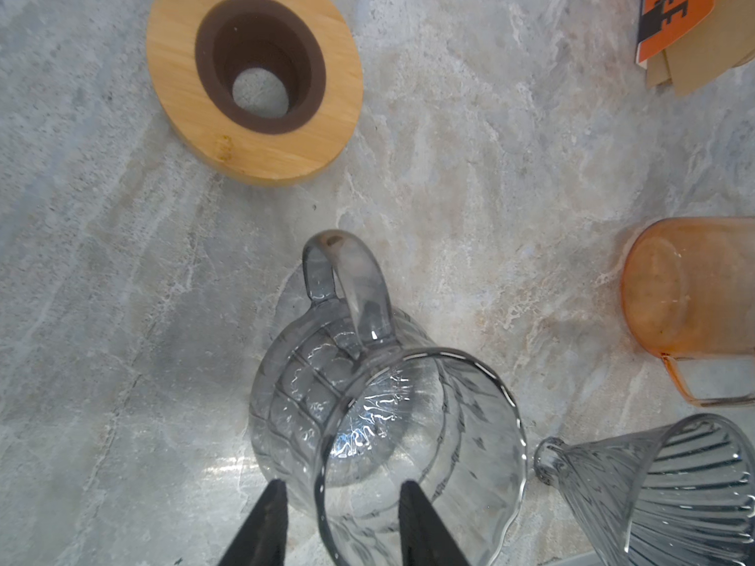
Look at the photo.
Numbering the items starting from the image's left edge, which gets number 1, the round wooden collar at (206, 38) or the orange label at (680, 19)? The round wooden collar
If something were placed exactly halfway between the round wooden collar at (206, 38) and the orange label at (680, 19), would it appear to the right of the round wooden collar at (206, 38)? Yes
